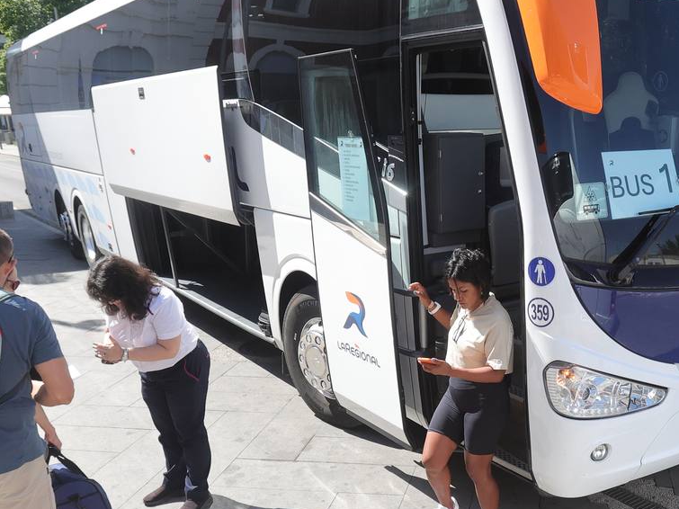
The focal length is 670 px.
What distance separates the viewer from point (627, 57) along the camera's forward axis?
330 cm

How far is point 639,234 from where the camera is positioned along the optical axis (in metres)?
3.20

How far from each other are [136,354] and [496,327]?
194 cm

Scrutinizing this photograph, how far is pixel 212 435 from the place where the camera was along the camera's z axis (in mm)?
5278

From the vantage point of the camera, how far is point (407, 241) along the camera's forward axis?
3804 mm

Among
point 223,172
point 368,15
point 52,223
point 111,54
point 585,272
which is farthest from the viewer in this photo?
point 52,223

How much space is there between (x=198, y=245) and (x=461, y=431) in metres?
5.42

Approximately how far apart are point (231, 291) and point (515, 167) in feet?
15.9

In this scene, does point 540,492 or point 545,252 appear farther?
point 540,492

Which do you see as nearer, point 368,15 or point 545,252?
point 545,252

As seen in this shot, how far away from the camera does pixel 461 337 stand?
3421mm

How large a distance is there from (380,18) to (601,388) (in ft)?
7.77

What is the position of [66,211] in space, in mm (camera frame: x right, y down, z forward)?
(-4707, -730, 11649)

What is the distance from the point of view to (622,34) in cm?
328

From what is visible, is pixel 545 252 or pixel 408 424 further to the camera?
pixel 408 424

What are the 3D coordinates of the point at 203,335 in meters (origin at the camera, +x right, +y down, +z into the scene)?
(-1.56, 0.94, 7.75)

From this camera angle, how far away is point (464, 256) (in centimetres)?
334

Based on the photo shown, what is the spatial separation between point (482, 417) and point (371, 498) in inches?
47.9

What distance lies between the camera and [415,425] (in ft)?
14.1

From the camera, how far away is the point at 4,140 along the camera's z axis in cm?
7010

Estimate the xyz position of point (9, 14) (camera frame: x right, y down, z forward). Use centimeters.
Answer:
(-1575, -1143, 3248)

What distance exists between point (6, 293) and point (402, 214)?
2.05 metres

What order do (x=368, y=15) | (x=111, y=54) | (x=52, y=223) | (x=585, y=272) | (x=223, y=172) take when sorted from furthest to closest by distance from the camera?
(x=52, y=223) > (x=111, y=54) > (x=223, y=172) > (x=368, y=15) > (x=585, y=272)
